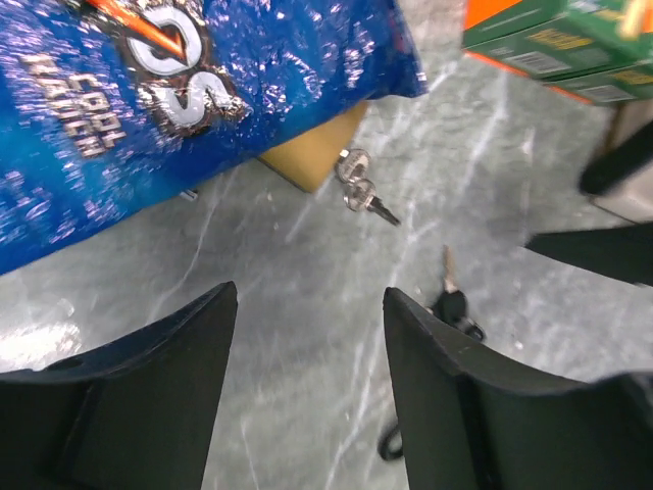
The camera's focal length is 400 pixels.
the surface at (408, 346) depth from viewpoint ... 4 inches
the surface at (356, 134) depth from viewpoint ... 9 inches
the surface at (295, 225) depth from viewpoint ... 9 inches
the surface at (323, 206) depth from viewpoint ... 9 inches
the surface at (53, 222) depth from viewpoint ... 6 inches
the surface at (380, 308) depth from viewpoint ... 10 inches
